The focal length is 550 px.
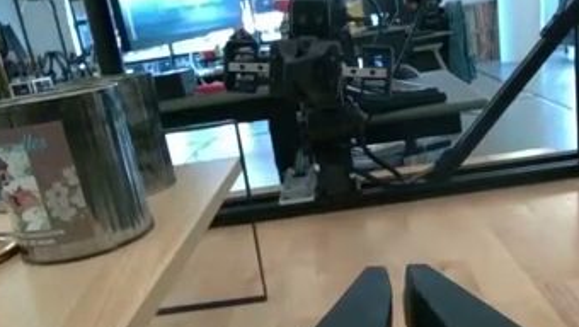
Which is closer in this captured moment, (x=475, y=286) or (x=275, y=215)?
(x=475, y=286)

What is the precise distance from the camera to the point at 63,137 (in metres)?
0.296

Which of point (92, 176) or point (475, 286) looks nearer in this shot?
point (92, 176)

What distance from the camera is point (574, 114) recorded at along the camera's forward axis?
81.7cm

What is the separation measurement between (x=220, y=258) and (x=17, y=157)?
0.401 meters

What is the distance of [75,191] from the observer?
0.996 feet

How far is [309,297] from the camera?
1.780 ft

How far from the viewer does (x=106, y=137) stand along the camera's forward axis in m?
0.311

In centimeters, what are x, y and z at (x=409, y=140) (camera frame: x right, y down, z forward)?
(24.5, -4.6, 110.5)

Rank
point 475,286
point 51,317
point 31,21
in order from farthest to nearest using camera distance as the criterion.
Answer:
1. point 31,21
2. point 475,286
3. point 51,317

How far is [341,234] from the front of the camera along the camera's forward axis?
0.686 meters

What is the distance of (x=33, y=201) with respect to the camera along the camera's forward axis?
1.001 feet

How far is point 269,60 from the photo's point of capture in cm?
60.6

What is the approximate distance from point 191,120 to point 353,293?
1078mm

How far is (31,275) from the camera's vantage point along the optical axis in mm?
303

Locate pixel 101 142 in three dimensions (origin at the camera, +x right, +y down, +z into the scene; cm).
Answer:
(-10.1, -1.1, 30.9)

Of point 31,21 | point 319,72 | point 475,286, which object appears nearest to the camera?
point 475,286

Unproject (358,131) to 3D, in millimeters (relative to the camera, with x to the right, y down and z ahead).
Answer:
(97, -43, 764)

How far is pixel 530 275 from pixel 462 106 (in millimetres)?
614

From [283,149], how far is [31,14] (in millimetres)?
4121

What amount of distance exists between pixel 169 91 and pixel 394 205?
60.1 centimetres

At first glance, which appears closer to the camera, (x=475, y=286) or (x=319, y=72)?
(x=475, y=286)

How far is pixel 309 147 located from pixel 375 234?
0.179 m
